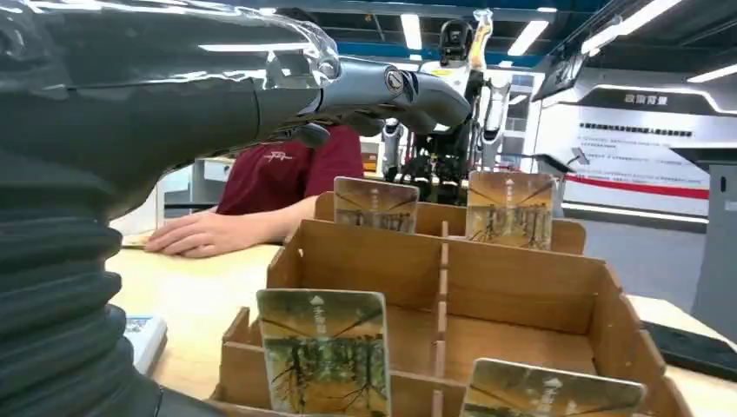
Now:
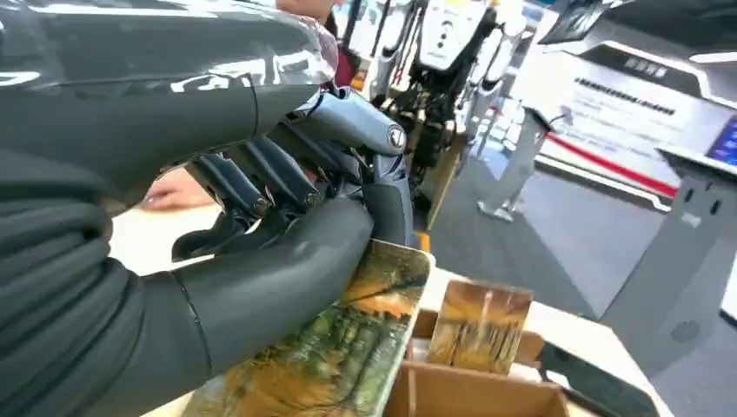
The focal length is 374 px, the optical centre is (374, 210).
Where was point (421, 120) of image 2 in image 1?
[436, 183]
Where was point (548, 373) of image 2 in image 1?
hidden
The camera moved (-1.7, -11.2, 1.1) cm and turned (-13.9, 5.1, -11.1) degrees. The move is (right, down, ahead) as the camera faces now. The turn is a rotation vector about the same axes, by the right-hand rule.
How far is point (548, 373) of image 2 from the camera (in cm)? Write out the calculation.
Match in image 1: hidden, so can't triangulate
Estimated depth ≈ 39.8 cm
